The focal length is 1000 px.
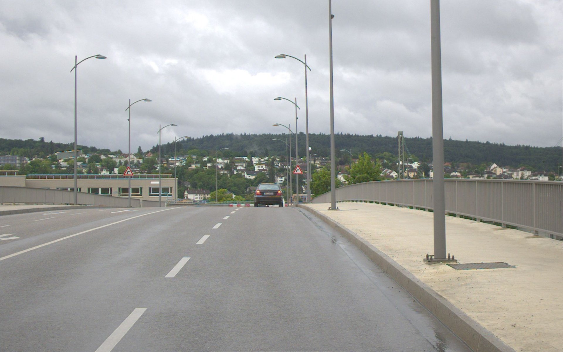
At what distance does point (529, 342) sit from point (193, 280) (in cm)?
603

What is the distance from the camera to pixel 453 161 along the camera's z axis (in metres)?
13.9

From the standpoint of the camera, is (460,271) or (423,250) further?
(423,250)

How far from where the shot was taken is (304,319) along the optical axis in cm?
853

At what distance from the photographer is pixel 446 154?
13.7m

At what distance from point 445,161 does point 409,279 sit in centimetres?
228

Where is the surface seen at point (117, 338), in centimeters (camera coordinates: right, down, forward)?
(-118, 120, 732)

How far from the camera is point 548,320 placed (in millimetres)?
7538

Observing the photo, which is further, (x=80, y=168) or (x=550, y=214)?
(x=80, y=168)

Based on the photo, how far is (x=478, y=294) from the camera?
911 centimetres

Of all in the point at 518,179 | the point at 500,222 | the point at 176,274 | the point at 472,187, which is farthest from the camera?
the point at 472,187

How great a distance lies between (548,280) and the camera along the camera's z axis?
1006 centimetres

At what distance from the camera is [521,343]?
6.70 metres

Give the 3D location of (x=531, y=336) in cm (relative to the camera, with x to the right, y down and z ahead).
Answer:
(170, 110, 677)

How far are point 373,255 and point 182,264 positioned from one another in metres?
3.43

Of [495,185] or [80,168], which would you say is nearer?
[495,185]

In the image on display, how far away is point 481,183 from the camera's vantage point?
23.1m

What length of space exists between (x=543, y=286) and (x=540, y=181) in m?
8.67

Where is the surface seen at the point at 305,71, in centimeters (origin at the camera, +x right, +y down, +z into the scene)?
(147, -583, 5831)

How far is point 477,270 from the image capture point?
448 inches

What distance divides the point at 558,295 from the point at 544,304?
581 millimetres

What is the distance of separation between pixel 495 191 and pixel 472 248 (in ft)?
23.2

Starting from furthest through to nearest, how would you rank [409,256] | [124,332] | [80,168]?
[80,168]
[409,256]
[124,332]
